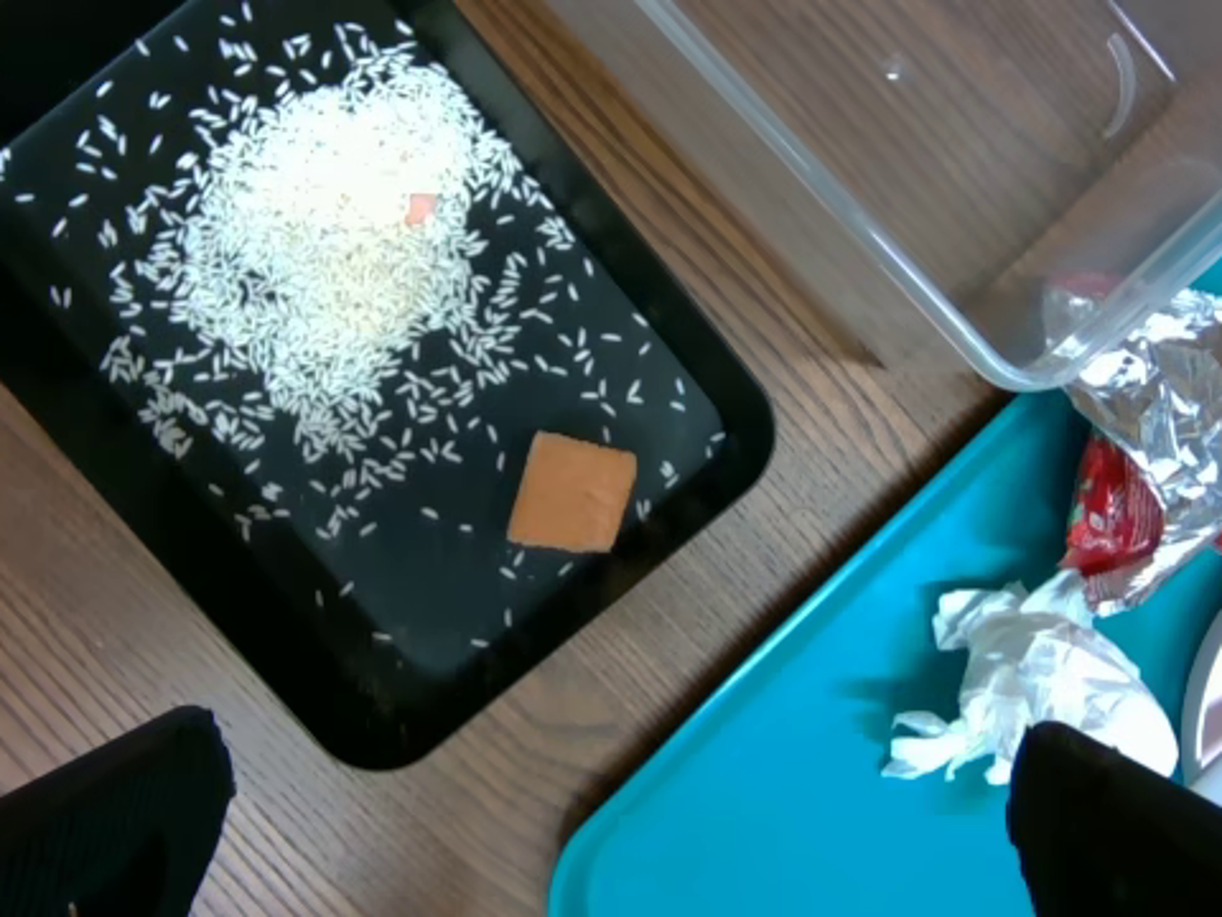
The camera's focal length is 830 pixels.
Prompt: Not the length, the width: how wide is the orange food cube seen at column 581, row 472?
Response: approx. 0.037 m

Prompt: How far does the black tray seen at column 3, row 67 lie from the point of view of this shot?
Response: approx. 0.269 m

